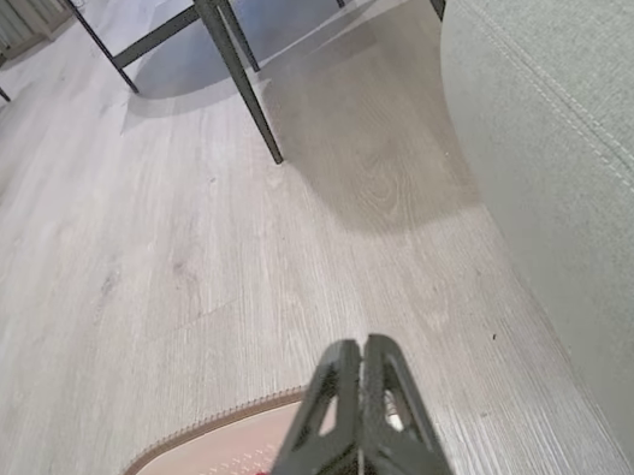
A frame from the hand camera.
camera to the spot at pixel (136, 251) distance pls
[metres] 1.131 m.
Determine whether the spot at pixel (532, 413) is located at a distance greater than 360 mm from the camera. Yes.
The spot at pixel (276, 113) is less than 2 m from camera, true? Yes.
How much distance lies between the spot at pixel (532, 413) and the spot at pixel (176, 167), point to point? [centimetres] 97.8 cm.
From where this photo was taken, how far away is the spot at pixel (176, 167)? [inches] 51.5 in.
